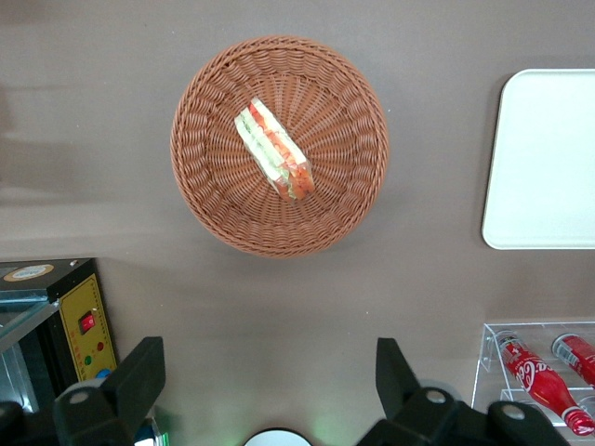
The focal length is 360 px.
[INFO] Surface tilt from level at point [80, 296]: 90°
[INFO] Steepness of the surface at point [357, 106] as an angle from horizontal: 60°
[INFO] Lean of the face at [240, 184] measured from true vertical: 87°
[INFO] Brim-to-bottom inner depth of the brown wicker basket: 45 millimeters
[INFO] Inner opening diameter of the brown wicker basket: 276 millimeters
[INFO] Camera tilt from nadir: 15°
